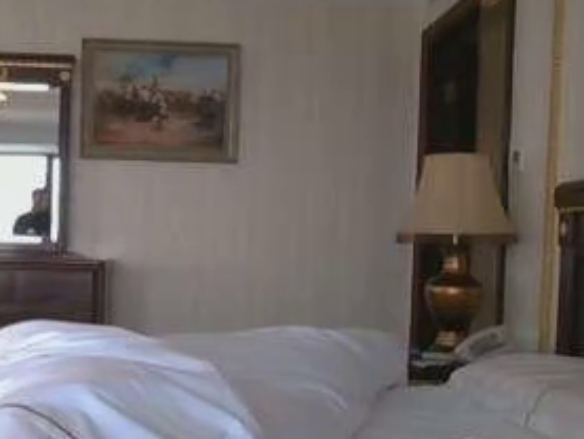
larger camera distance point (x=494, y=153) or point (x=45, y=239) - Point (x=45, y=239)
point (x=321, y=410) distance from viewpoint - 1.40 metres
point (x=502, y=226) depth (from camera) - 2.88 metres
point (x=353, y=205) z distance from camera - 4.17 metres
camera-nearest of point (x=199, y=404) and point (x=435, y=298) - Point (x=199, y=404)
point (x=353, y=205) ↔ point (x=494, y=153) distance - 1.09 metres
